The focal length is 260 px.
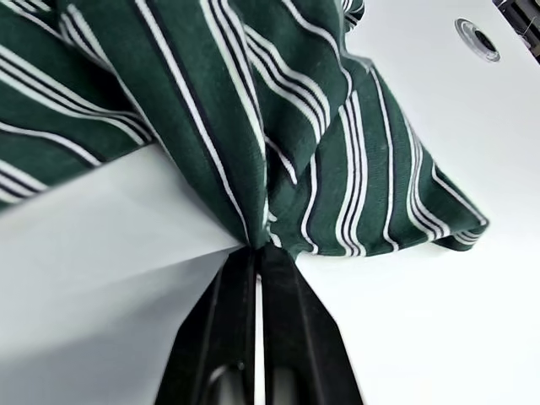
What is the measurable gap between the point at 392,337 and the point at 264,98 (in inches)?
4.66

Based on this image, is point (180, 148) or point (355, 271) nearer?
point (180, 148)

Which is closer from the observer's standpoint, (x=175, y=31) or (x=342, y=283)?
(x=175, y=31)

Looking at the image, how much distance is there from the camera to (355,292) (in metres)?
0.12

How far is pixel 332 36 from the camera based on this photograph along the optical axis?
10.9 centimetres

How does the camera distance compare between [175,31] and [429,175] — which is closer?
[175,31]

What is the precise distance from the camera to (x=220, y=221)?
9.5 cm

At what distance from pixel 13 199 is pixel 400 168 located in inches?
6.21

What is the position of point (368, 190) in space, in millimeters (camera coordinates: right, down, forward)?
(49, -15, 123)

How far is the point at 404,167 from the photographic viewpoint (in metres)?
0.13

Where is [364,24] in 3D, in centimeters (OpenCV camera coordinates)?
(7.1, -14.3, 18.5)

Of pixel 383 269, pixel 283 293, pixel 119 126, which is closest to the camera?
pixel 283 293

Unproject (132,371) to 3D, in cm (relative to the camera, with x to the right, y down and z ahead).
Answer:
(-4.3, 4.8, 8.1)

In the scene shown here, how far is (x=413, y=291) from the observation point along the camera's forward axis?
0.13 meters

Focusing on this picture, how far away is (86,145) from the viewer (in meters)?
0.09

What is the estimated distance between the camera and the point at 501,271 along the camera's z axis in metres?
0.15

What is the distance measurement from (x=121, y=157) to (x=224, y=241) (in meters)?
0.05

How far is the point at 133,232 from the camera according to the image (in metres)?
0.09

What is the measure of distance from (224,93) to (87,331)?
0.287 feet

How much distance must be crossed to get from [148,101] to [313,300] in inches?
3.12

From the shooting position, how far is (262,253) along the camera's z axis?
0.279 ft

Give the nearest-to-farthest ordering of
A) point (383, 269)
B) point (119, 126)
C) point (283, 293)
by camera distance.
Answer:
point (283, 293), point (119, 126), point (383, 269)
